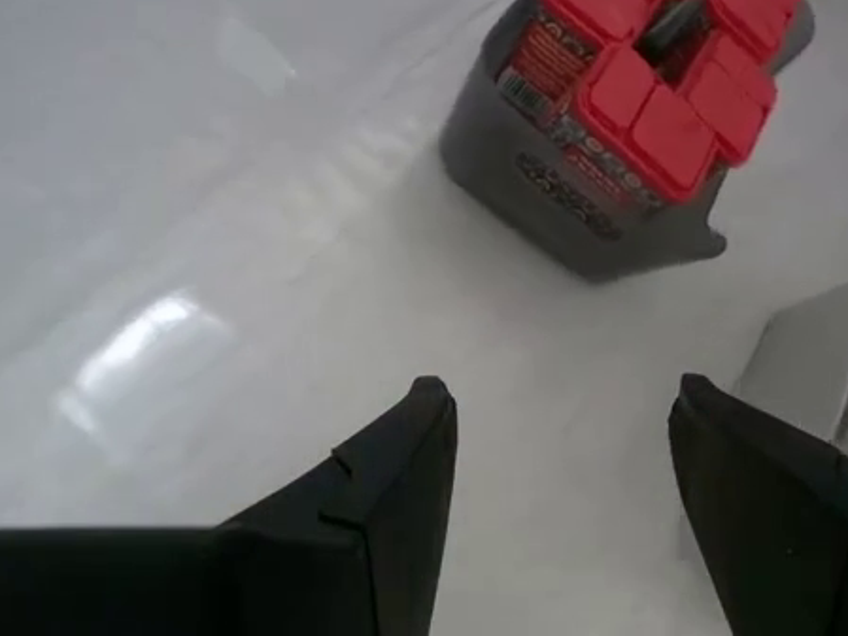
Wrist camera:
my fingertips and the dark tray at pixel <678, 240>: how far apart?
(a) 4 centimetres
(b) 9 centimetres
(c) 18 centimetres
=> c
